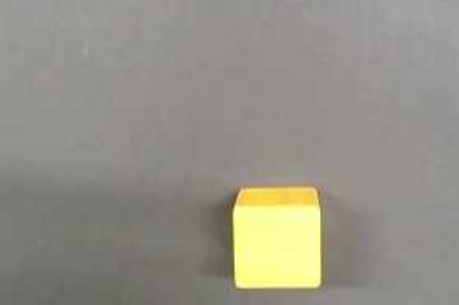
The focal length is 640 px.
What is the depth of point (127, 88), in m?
0.41
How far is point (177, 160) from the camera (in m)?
0.41
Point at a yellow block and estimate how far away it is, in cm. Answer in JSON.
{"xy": [276, 218], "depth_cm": 36.7}
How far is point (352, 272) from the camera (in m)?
0.42
